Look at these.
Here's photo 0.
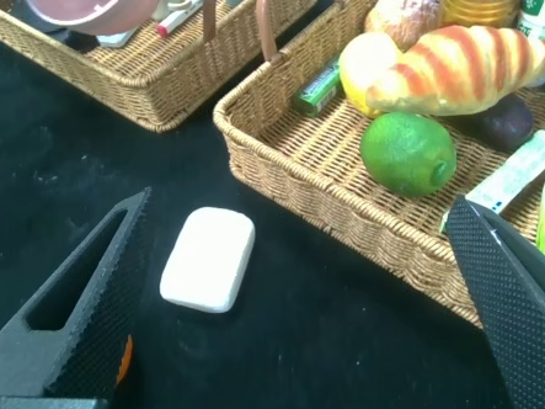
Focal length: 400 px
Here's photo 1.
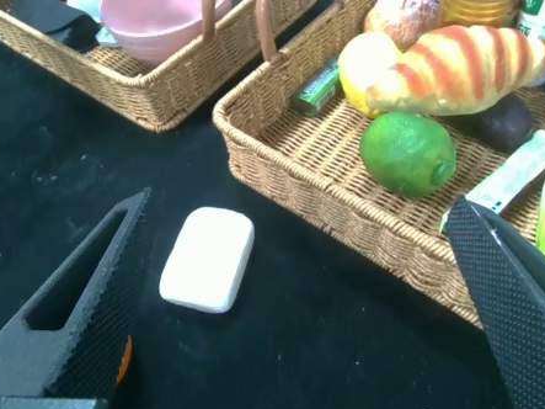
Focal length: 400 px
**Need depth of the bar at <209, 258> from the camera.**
0.322 meters

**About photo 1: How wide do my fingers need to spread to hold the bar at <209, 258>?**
0.062 meters

